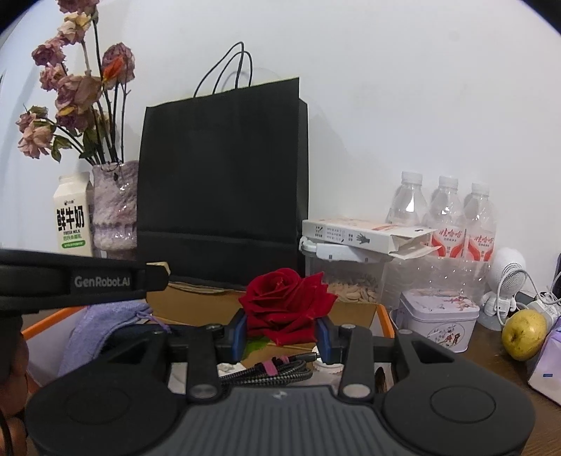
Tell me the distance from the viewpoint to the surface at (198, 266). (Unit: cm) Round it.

35cm

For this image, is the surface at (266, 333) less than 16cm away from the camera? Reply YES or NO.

YES

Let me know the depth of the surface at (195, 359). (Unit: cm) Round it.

7cm

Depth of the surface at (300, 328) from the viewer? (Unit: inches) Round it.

5in

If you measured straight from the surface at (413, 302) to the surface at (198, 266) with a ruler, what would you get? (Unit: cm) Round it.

29cm

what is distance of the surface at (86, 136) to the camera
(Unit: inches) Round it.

12in

